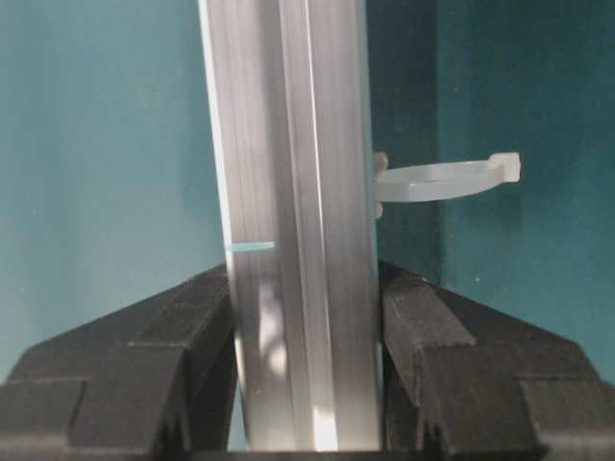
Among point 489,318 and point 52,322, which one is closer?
point 489,318

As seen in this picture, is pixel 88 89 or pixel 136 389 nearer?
pixel 136 389

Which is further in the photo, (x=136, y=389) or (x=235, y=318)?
(x=235, y=318)

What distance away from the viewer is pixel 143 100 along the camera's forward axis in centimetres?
17.6

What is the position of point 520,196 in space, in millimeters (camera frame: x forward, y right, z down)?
(185, 62, -10)

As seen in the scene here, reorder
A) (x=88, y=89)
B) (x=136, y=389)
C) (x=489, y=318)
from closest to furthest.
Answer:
1. (x=136, y=389)
2. (x=489, y=318)
3. (x=88, y=89)

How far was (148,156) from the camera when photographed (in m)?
0.18

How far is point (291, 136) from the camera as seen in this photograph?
0.385 feet

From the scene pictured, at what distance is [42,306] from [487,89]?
147 mm

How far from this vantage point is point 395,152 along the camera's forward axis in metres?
0.18

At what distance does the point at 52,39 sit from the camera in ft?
0.56

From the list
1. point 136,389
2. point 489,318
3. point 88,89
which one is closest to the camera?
point 136,389

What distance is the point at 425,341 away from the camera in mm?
95

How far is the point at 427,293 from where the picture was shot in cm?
11.7

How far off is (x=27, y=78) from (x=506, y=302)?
15.4 centimetres

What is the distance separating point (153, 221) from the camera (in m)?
0.19

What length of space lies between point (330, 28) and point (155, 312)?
0.06 m

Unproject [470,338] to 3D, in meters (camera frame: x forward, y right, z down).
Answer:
(0.093, 0.024, 0.016)

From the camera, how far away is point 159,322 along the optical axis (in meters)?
0.10

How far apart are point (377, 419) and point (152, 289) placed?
91 millimetres

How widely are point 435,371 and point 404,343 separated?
0.02m

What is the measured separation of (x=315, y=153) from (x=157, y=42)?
0.256 ft

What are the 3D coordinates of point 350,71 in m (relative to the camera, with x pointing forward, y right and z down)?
(0.115, 0.008, -0.029)
